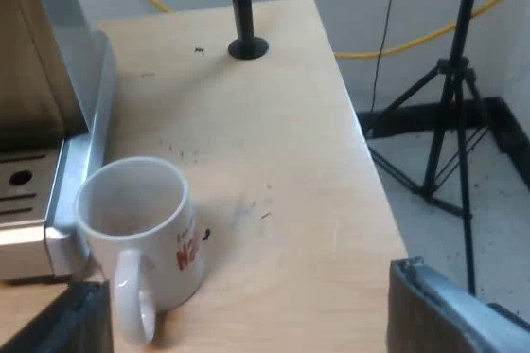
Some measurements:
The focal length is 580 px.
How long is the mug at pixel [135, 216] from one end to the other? Roughly 12.2 cm.
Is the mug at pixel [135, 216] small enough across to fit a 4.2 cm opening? No.
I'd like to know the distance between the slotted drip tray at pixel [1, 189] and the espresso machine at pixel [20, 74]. Roughly 9.9 cm.
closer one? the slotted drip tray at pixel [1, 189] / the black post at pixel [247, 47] The slotted drip tray.
